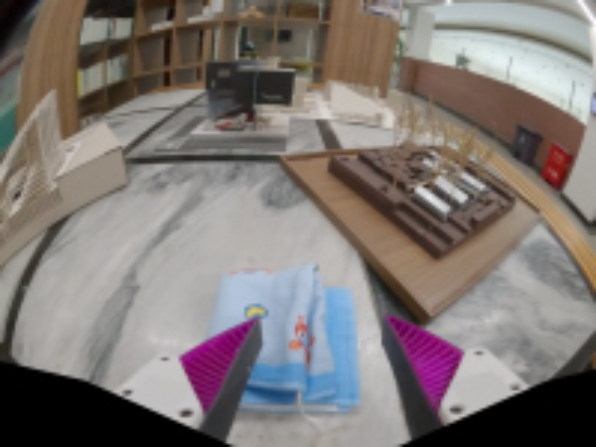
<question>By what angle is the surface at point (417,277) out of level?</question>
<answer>0°</answer>
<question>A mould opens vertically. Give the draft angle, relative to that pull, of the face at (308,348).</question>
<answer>30°</answer>
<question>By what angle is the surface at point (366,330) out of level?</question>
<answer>0°</answer>
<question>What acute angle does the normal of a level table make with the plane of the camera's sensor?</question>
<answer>38°</answer>
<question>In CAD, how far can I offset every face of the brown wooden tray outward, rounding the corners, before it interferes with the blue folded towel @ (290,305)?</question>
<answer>4.0 inches</answer>
